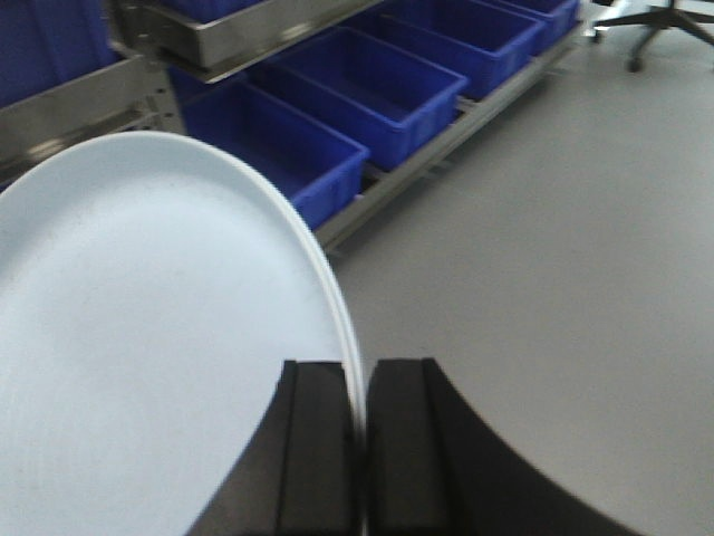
> Need the closer of the spot at (509, 131) and the spot at (455, 293) to the camera.
The spot at (455, 293)
> Which one is more in the foreground, the spot at (646, 346) or the plates seen at (145, 335)?
The plates seen at (145, 335)
> How far is the spot at (283, 136) from where the picture was taken (metres)?
Roughly 1.52 meters
> Do you think the spot at (131, 420) or the spot at (617, 127) is closer to the camera?
The spot at (131, 420)
> I'm wondering how far the spot at (283, 136) is from the spot at (131, 420). Measure in metres.
Roughly 1.39 meters
> Say the depth of the spot at (386, 155). Measure in metres.
Roughly 1.51 meters
